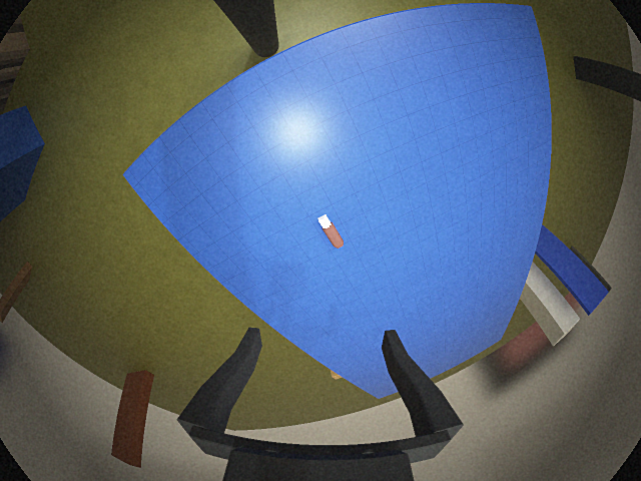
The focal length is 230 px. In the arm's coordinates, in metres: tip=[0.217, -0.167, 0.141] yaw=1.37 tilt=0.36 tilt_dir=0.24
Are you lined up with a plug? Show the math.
Plug: at (331, 231)
Going straight down, the gripper lands at: (299, 201)
Offset right in the picture ≈ 0.040 m
Offset up in the picture ≈ -0.043 m
Picture right, in the arm's axes = (cos(yaw), sin(yaw)) = (cos(1.37), sin(1.37)) = (0.199, 0.980)
Picture up, in the arm's axes = (-sin(yaw), cos(yaw)) = (-0.980, 0.199)
Move = offset right × picture right + offset up × picture up = 0.040 × (0.199, 0.980) + (-0.043) × (-0.980, 0.199) = (0.050, 0.031) m
Target = tip + move = (0.217, -0.167) + (0.050, 0.031) = (0.267, -0.136) m
Distance to move = √(0.050² + 0.031²) = 0.059 m
Lined up (within 0.02 m)? 0.059 ≥ 0.02, so no
